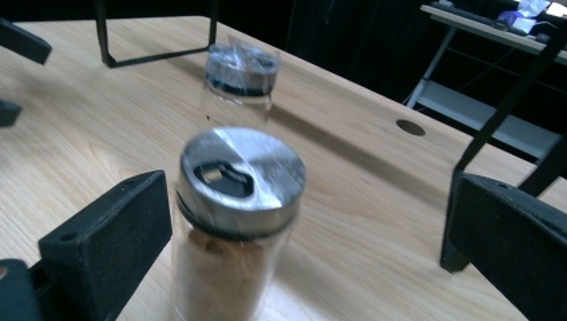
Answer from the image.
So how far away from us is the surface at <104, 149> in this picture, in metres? About 0.264 metres
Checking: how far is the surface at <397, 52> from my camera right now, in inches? About 76.2 inches
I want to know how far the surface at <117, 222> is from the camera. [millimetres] About 64 millimetres
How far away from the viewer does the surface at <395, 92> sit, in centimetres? About 204.7 centimetres
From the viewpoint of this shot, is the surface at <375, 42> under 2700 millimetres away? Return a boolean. True
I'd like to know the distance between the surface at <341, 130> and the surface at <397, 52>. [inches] About 71.6 inches
